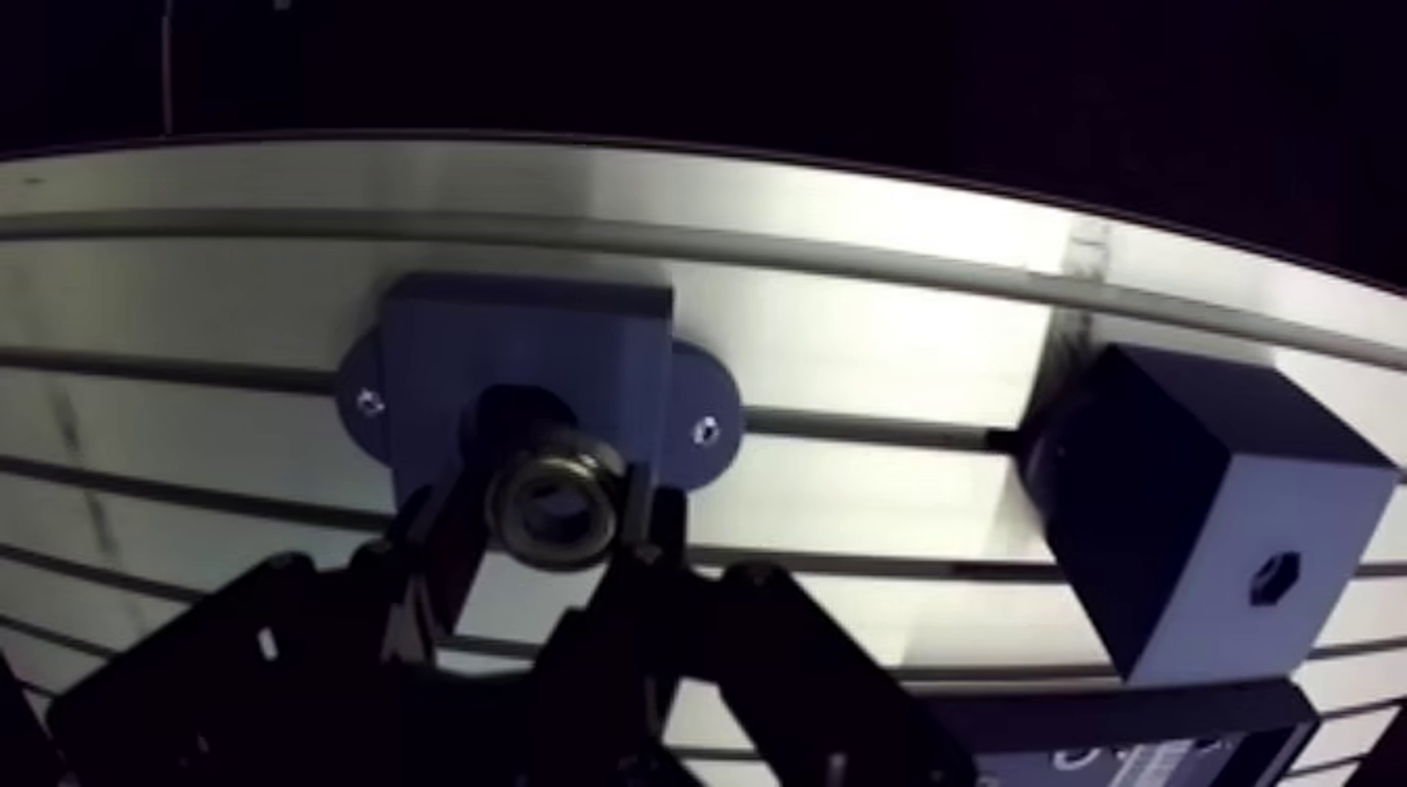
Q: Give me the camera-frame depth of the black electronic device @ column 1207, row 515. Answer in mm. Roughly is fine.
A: 167 millimetres
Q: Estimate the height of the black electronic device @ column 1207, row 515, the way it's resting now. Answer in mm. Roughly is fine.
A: 71 millimetres
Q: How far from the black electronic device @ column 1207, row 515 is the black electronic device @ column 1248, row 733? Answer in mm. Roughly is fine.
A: 189 millimetres
